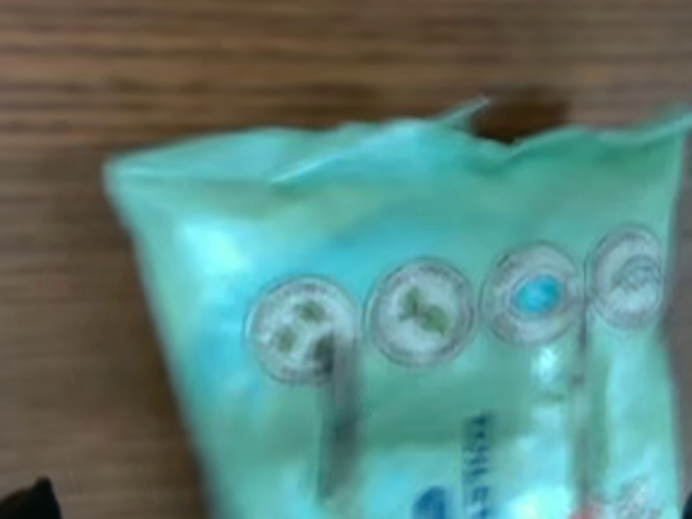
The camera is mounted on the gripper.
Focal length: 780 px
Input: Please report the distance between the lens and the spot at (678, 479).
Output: 14.9cm
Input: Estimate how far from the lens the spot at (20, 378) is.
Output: 12.0cm
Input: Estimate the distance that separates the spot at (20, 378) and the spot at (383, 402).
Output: 5.7cm
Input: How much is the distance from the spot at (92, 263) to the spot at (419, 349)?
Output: 5.2cm
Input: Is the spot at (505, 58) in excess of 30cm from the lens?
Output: nope
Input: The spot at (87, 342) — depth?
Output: 12.1cm
